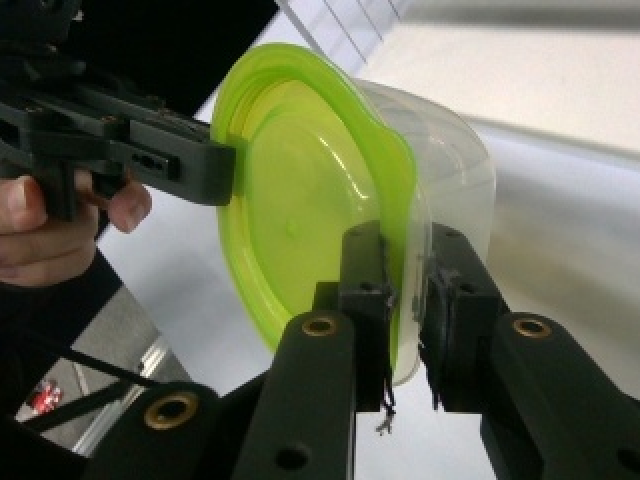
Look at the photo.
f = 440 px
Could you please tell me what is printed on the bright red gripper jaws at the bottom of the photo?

The gripper jaws at the bottom are actually black, not red, and no printing is visible on them.

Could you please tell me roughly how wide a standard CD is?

About 12 centimetres

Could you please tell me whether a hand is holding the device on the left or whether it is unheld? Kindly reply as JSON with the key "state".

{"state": "held"}

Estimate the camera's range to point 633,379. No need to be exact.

Depth: 171mm.

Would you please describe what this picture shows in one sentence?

Black grippers are at a clear plastic container with a lime green lid above a white surface, with a person's hand visible on the left.

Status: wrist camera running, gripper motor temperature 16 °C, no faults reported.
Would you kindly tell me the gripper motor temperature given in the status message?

The gripper motor temperature is 16 °C.

